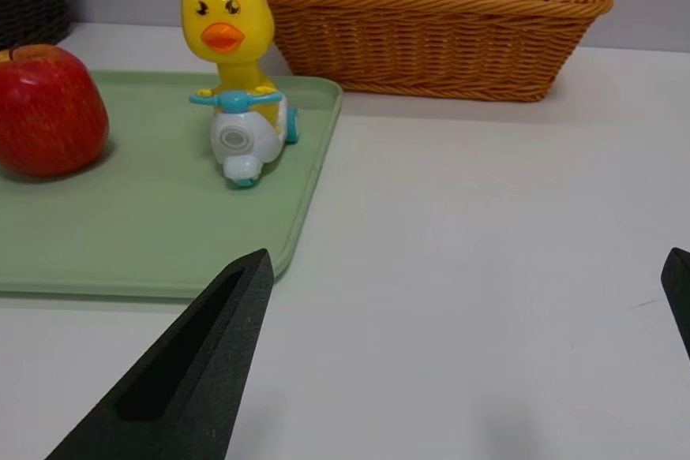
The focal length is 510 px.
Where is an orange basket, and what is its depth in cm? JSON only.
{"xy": [482, 50], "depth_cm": 40.6}
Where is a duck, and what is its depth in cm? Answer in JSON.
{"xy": [226, 24], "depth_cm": 28.0}
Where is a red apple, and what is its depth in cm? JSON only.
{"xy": [23, 91], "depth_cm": 29.4}
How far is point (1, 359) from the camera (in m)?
0.229
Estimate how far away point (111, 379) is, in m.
0.223
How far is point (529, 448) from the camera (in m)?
0.205
